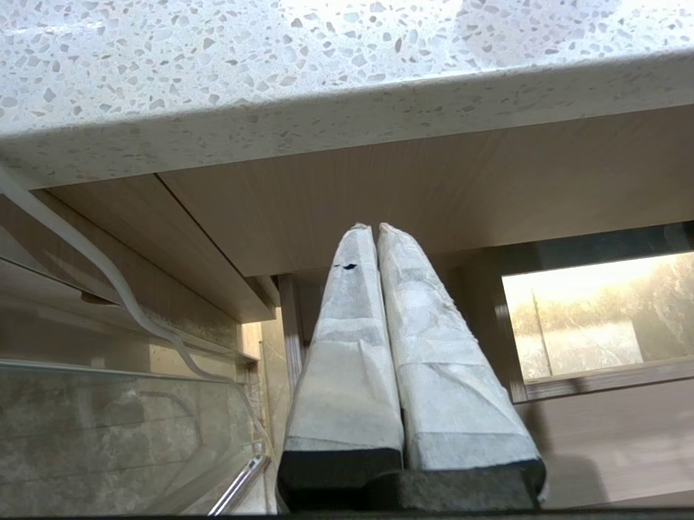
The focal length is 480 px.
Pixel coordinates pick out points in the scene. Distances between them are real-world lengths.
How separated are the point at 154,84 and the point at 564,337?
0.964m

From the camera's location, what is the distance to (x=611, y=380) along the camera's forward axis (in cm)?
71.7

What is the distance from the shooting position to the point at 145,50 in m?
0.197

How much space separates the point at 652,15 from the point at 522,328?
2.685 ft

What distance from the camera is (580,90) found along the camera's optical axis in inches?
8.80

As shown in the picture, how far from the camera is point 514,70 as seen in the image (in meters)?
0.202

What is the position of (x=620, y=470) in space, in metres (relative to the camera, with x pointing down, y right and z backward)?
(0.305, 0.394, -0.698)

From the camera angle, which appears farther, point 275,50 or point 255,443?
point 255,443

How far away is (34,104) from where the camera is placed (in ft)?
0.616

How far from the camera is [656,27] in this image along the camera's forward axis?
0.211m

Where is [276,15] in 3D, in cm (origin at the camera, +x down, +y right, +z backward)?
(-10.5, -3.1, -20.5)

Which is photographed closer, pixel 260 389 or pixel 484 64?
pixel 484 64

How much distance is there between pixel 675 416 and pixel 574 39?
2.383 feet

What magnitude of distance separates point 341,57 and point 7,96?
137 mm

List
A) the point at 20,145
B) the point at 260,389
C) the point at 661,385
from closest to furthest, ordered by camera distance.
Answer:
the point at 20,145 → the point at 661,385 → the point at 260,389

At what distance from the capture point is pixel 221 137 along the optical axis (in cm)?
21.0

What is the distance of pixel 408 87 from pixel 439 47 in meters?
0.023

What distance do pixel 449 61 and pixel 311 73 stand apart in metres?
0.058

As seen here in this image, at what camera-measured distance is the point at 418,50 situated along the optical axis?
203 mm

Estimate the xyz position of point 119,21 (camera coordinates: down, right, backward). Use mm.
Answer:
(-102, -98, -201)

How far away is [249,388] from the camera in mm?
853

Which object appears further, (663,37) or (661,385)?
(661,385)

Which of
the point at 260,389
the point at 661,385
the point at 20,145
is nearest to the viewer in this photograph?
the point at 20,145
